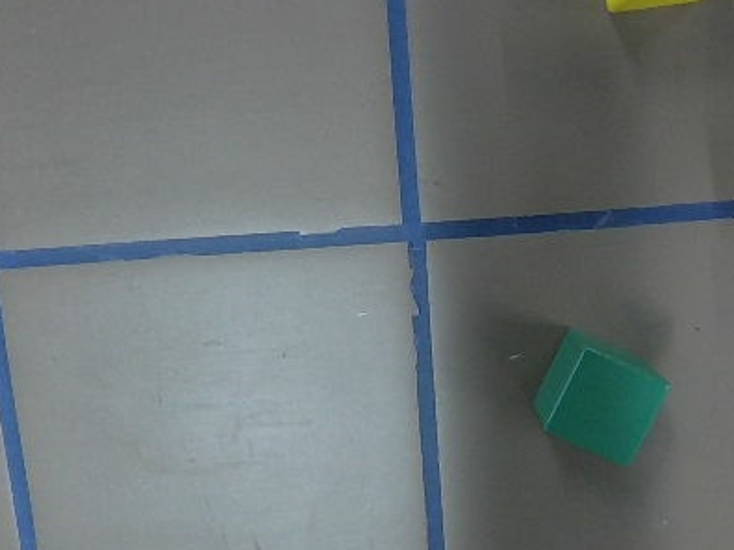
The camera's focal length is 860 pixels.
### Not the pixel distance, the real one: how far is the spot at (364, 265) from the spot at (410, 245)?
Around 2.8 cm, point to point.

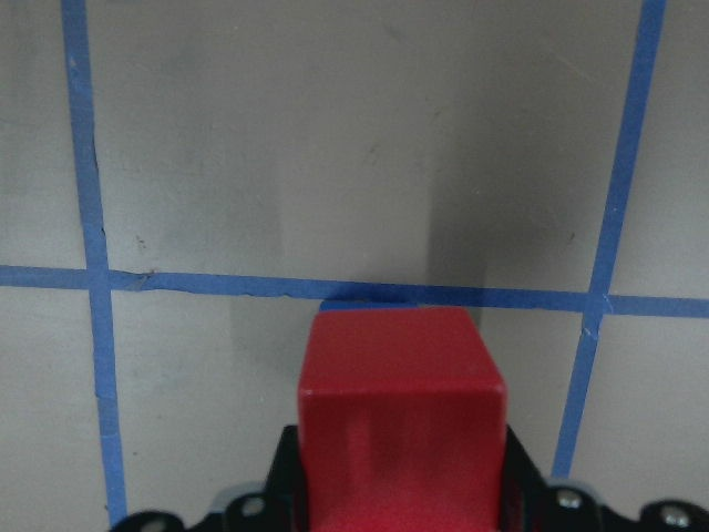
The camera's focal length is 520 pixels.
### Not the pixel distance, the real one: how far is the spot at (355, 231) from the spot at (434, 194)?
Around 4.0 cm, point to point.

